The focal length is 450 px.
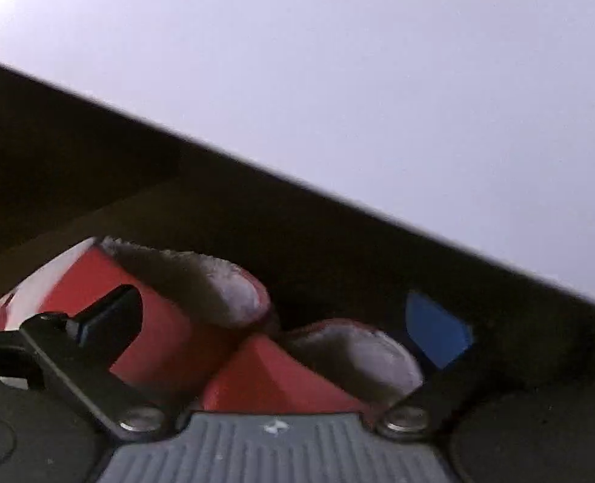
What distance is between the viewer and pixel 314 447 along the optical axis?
0.06 m

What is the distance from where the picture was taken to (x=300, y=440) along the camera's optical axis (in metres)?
0.06

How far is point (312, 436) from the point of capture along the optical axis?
0.190 ft

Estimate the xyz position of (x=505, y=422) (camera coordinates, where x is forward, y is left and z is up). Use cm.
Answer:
(5.7, -3.0, -2.7)

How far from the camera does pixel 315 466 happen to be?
5.3cm

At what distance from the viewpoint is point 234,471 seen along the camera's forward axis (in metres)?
0.05

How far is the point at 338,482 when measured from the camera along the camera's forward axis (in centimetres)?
5.0

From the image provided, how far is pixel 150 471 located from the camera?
1.88 inches

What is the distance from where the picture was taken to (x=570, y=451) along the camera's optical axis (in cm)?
4.8

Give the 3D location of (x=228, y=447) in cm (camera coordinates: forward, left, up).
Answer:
(5.4, 0.9, -2.7)

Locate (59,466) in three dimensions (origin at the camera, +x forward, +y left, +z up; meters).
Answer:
(0.045, 0.029, -0.029)

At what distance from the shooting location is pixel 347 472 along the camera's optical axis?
2.04 inches
